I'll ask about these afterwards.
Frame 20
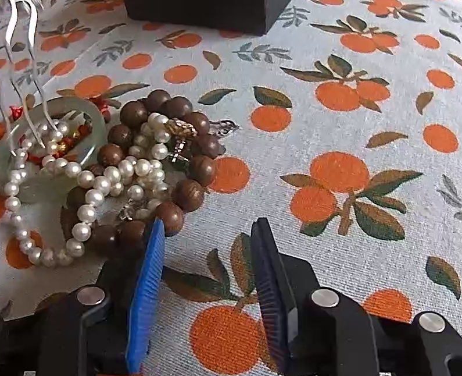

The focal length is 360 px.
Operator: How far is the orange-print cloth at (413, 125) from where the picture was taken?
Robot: 6.9 in
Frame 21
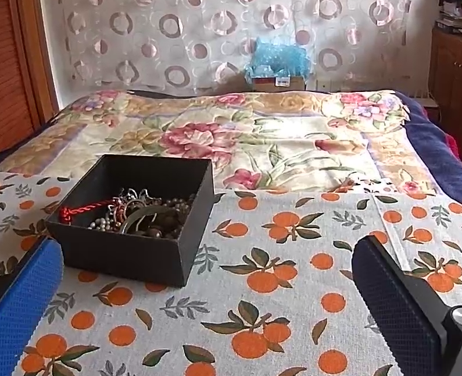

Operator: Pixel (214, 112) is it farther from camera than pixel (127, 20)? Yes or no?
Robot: no
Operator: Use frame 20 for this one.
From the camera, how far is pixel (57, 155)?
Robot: 6.9 in
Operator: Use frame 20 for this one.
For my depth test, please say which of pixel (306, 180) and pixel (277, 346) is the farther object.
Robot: pixel (306, 180)
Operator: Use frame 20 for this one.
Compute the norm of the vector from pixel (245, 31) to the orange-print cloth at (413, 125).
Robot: 5.4 in
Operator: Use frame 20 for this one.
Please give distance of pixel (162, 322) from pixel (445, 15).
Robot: 12.5 in
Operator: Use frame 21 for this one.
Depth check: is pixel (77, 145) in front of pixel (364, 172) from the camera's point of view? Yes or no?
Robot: no
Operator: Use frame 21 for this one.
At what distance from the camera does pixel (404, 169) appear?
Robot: 37.6 in
